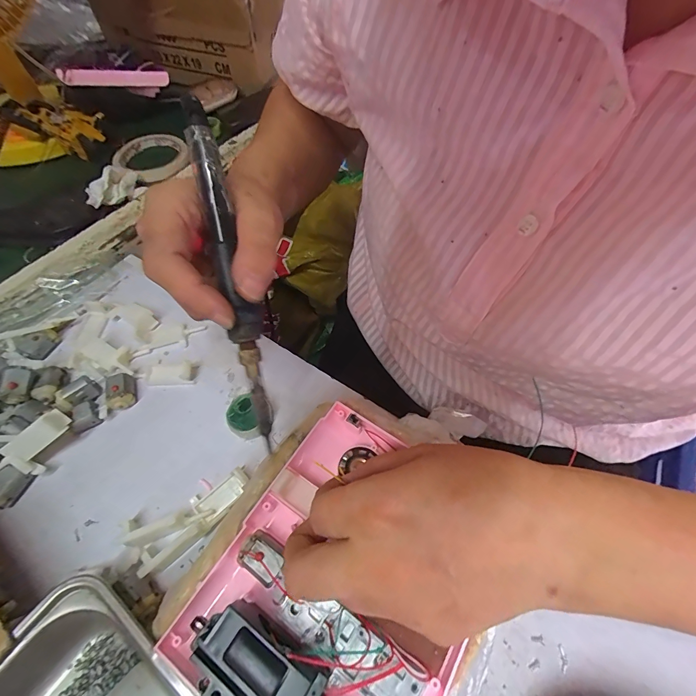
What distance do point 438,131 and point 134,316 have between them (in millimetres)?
301

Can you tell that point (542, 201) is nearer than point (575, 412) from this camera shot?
Yes

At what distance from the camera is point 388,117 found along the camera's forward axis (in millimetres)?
214

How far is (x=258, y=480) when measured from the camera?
0.220 metres

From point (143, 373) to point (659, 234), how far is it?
351 mm

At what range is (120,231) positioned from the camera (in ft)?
1.258

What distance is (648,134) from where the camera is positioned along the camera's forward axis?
14.5 cm

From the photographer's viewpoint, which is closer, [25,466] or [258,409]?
[258,409]

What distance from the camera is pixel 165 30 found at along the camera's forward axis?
518 millimetres

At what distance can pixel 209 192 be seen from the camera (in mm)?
187

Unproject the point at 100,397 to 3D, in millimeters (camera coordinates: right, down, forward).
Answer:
(-206, 41, 292)

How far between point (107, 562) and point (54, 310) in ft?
0.767

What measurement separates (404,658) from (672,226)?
23.4cm

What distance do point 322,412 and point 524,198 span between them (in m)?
0.179

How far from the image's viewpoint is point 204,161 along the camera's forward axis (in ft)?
0.609

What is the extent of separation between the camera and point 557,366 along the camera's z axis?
0.671ft

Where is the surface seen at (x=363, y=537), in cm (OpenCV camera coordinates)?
(0.7, 8.0, 14.8)

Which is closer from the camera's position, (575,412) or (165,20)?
(575,412)

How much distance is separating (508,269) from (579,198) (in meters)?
0.046

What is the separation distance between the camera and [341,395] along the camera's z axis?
29.6 centimetres

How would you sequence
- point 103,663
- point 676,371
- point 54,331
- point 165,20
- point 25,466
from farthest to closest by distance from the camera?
point 165,20 > point 54,331 > point 25,466 > point 103,663 > point 676,371

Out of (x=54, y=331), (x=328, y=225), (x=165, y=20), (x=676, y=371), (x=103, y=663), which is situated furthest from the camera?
(x=328, y=225)

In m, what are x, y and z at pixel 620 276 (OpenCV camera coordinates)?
(0.126, -0.033, 0.162)
